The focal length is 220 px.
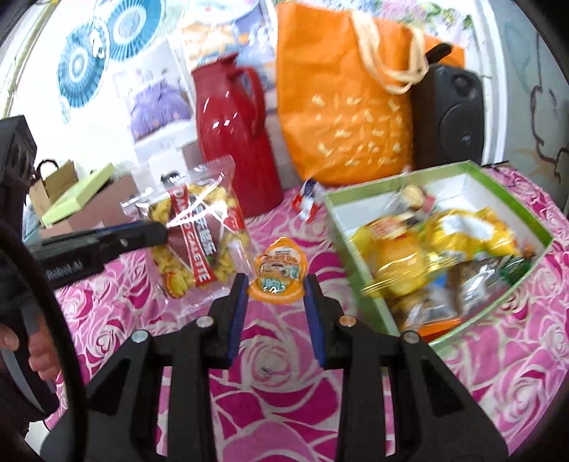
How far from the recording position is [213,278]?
0.538 ft

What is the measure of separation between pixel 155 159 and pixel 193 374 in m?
0.45

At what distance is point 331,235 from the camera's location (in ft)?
0.90

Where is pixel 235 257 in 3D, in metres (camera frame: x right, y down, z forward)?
(-0.030, 0.026, 0.167)

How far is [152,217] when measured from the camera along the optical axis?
0.15m

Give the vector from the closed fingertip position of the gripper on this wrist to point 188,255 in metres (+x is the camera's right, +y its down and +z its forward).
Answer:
(-0.068, -0.012, 0.031)

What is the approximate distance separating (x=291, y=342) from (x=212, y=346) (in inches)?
5.68

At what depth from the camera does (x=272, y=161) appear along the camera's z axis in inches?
15.53

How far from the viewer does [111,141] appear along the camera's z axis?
46.2 cm

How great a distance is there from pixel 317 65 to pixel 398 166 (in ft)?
0.82

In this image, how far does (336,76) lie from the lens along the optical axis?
0.938 ft

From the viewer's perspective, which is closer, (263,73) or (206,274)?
(206,274)

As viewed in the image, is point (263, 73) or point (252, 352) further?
point (263, 73)

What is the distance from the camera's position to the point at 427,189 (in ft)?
0.93

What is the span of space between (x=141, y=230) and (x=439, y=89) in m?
0.41

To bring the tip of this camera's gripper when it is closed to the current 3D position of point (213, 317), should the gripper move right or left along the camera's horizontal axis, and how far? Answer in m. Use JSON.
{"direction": "left", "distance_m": 0.026}

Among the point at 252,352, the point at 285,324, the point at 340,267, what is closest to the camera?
the point at 252,352

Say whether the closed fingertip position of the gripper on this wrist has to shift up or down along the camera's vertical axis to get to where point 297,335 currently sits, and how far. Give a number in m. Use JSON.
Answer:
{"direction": "down", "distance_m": 0.072}

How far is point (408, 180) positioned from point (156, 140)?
1.762 ft

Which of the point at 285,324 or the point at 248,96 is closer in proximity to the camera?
the point at 285,324

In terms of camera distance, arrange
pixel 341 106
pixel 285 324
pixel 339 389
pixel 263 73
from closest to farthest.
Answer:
pixel 339 389 → pixel 285 324 → pixel 341 106 → pixel 263 73

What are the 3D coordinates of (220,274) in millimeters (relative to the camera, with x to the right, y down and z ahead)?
(-42, 40, 165)

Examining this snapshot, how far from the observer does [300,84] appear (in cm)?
28.6

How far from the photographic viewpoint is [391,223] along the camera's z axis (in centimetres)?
16.9

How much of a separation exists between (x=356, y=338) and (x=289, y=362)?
0.448ft

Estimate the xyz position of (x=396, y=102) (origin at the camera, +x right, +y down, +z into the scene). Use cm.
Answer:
(22.0, -21.9, 30.7)

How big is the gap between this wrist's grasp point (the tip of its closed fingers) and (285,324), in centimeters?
10.2
